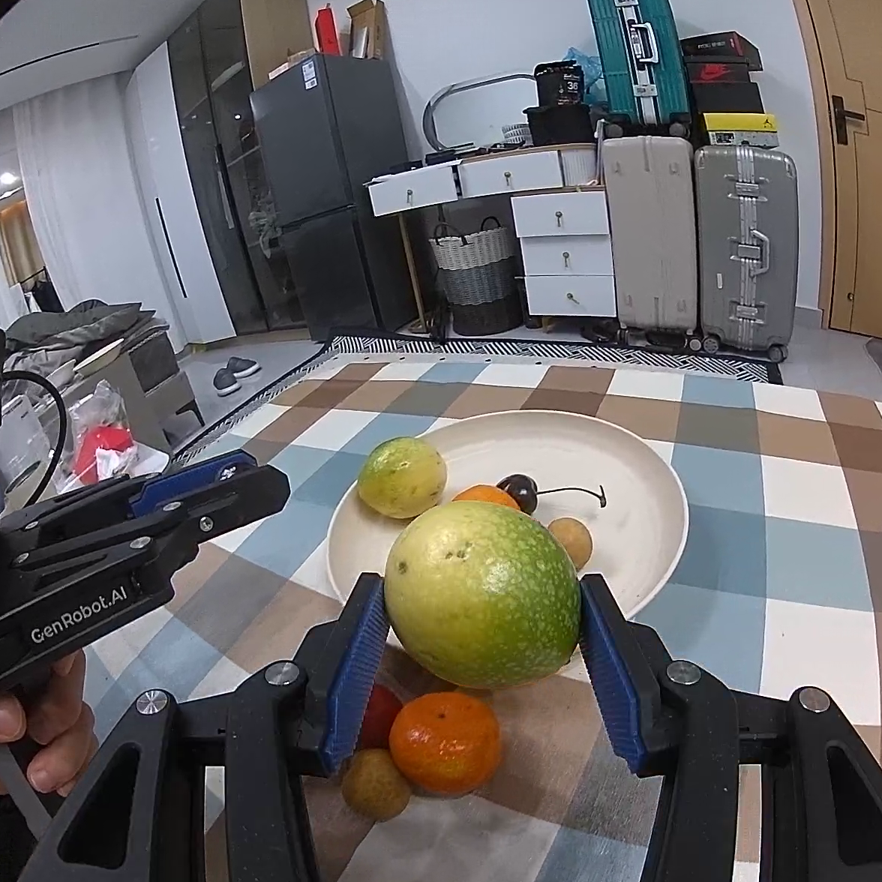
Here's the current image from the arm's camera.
(1) Suppose a sheet of paper hides the photo's right half. Would most of the plate at pixel (640, 535) be hidden?
Solution: yes
(2) If the two vertical halves of the frame changed places, would the part of the plate at pixel (640, 535) be found to the right of the centre line?
Solution: no
(3) Suppose a laser rangefinder on the camera measures both. Which reflection returns sooner, the large green-yellow fruit at pixel (481, 592) or the red fruit at pixel (382, 707)?
Solution: the large green-yellow fruit
(4) With y measured upward from the image's bottom edge, is the y of the large green-yellow fruit at pixel (481, 592) less than the y of the small brown fruit at pixel (373, 785)?
Solution: no
